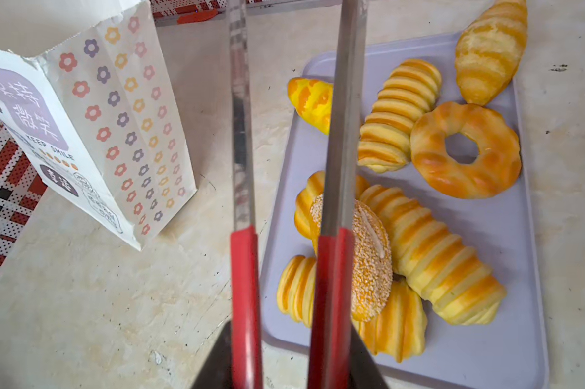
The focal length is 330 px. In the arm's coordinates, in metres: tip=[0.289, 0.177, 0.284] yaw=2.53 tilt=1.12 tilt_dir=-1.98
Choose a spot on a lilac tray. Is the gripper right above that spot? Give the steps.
Lilac tray: pixel (487, 363)
Where the gripper would land: (283, 345)
Offset right in the image: about 0.074 m
Offset up in the image: about 0.013 m (measured in the arm's xy plane; from this camera angle, the point appears below the landing spot)
Image right, in the arm's axes = (cos(yaw), sin(yaw)) = (cos(2.53), sin(2.53)) = (-0.819, 0.574)
Image up, in the arm's axes = (-sin(yaw), cos(yaw)) = (-0.574, -0.819)
Move = offset right * image right + offset up * image up = 0.074 * (-0.819, 0.574) + 0.013 * (-0.574, -0.819) = (-0.068, 0.032) m
Goal = tip + move = (0.289, 0.177) + (-0.068, 0.032) = (0.221, 0.209) m
Distance to move = sqrt((-0.068)^2 + 0.032^2) = 0.075 m
Lined up (within 0.02 m)? 0.075 >= 0.02, so no
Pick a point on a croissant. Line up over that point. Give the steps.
Croissant: pixel (490, 47)
Where the gripper would land: (283, 345)
Offset right in the image: about 0.157 m
Offset up in the image: about 0.280 m
Image right, in the arm's axes = (cos(yaw), sin(yaw)) = (cos(2.53), sin(2.53)) = (-0.819, 0.574)
Image up, in the arm's axes = (-sin(yaw), cos(yaw)) = (-0.574, -0.819)
Move = offset right * image right + offset up * image up = 0.157 * (-0.819, 0.574) + 0.280 * (-0.574, -0.819) = (-0.289, -0.139) m
Goal = tip + move = (0.289, 0.177) + (-0.289, -0.139) = (0.000, 0.038) m
Distance to move = sqrt((-0.289)^2 + (-0.139)^2) = 0.321 m
Already lined up (within 0.02 m)? 0.321 >= 0.02, so no
